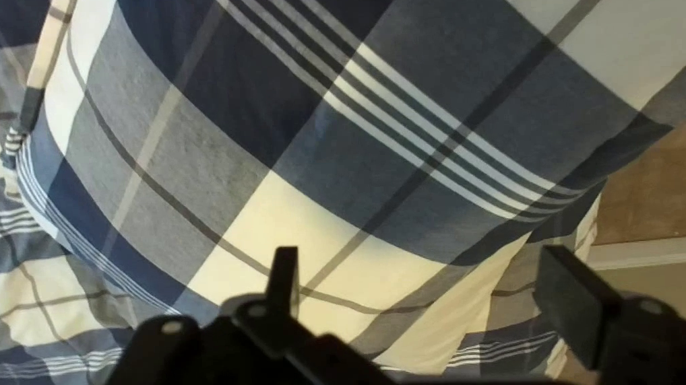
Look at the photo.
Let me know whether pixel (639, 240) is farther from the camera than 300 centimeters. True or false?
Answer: False
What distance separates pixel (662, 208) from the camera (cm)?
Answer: About 143.9 centimeters
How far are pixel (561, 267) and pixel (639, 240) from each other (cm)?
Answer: About 159.4 centimeters
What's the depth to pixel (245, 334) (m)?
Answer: About 0.110 meters
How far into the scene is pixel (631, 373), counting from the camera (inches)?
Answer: About 3.5 inches
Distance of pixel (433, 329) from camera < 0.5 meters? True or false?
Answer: False
